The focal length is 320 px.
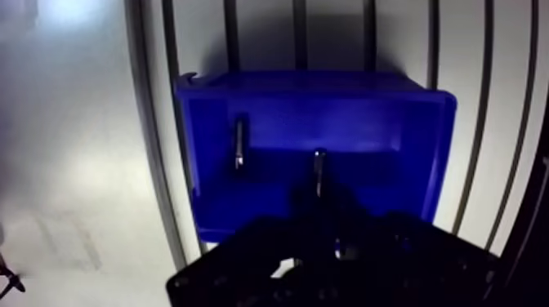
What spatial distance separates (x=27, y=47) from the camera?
9.04 inches

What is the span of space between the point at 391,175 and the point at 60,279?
0.463 metres

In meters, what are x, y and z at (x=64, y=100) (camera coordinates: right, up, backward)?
(-0.185, 0.052, -0.246)

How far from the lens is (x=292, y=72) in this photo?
21.3cm

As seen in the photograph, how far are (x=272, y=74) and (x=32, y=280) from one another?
1.716 ft

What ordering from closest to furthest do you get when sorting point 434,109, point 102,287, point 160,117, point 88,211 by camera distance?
point 434,109 < point 160,117 < point 88,211 < point 102,287

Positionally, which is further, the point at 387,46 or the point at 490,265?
the point at 387,46

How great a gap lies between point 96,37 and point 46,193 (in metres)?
0.200

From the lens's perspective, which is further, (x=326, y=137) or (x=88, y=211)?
(x=88, y=211)

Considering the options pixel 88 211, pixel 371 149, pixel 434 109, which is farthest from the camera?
pixel 88 211

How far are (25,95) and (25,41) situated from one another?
0.186ft

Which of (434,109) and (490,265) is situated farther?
(434,109)

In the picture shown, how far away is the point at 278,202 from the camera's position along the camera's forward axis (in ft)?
0.737

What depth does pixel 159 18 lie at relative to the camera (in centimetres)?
21.8

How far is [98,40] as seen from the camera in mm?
218

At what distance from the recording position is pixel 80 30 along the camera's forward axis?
217 mm

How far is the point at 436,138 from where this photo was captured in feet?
0.509

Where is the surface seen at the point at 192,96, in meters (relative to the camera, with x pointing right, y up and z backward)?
(-0.038, 0.033, -0.166)

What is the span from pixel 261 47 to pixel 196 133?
77 millimetres

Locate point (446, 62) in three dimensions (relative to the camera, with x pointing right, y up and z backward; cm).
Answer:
(13.8, 7.1, -19.8)

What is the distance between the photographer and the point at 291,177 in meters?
0.244

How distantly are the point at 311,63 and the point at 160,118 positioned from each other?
5.18 inches

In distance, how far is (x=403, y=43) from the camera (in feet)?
0.653
